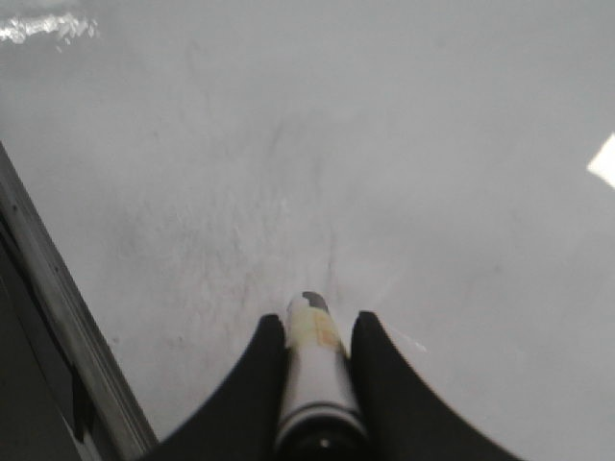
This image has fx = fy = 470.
**Question:** What's the depth of point (224, 339) in this frame?
**Answer:** around 241 mm

**Question:** Could you estimate how much farther point (47, 440) is from the camera than point (499, 282)?
**Answer:** around 737 mm

**Question:** Say the depth of point (347, 334).
**Answer:** around 98 mm

**Question:** Distance of point (141, 174) from camera < 100 mm? Reply YES or NO.
**Answer:** NO

**Question:** How much distance separates the camera from point (288, 181)?
**Answer:** around 253 mm

**Question:** I want to know how far point (596, 407) is from the camera.
**Answer:** around 181 mm

